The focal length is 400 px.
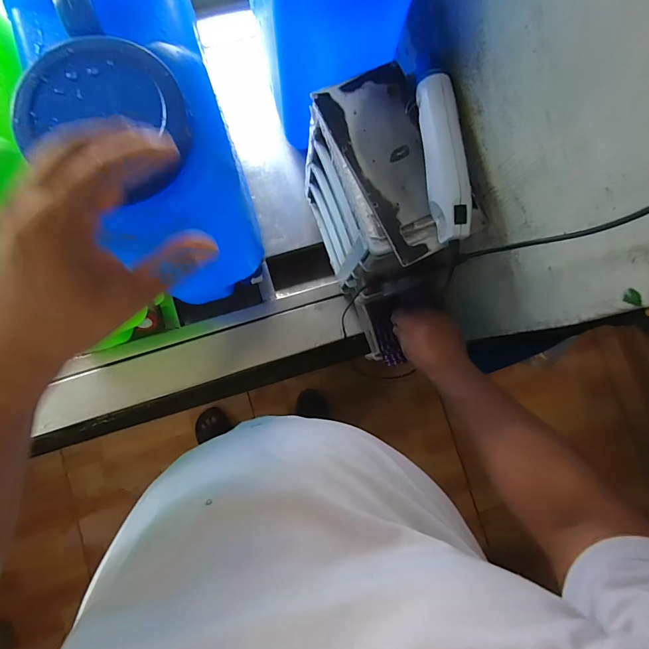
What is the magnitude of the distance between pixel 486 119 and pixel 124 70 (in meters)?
0.349

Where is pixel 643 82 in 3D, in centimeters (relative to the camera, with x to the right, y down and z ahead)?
(21.3, -16.2, 26.5)

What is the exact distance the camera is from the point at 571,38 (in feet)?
0.994

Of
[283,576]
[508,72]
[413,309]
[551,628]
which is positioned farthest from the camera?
[413,309]

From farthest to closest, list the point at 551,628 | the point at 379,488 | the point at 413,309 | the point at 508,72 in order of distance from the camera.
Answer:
the point at 413,309, the point at 508,72, the point at 379,488, the point at 551,628

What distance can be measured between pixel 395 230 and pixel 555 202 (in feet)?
0.533

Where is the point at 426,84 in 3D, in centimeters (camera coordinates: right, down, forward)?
(11.5, -27.1, 44.7)

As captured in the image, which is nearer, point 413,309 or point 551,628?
point 551,628

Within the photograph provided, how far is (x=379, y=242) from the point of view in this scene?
0.466 meters

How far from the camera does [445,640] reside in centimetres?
17.5

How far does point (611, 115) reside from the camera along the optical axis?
11.51 inches

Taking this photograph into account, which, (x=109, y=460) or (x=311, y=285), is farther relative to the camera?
(x=109, y=460)

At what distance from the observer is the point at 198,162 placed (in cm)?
32.4

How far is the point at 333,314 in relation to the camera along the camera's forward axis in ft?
2.264

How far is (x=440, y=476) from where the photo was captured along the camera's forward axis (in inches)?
47.60

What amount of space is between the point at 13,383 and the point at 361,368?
1.038 m

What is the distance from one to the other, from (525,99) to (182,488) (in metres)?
0.449

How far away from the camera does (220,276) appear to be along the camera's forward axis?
0.561m

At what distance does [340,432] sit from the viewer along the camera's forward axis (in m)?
0.357

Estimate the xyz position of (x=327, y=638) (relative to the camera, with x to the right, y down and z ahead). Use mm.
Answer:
(1, 147, 185)

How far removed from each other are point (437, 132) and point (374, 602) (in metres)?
0.442

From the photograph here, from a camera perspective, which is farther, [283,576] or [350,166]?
[350,166]

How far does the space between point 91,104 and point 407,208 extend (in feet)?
1.066
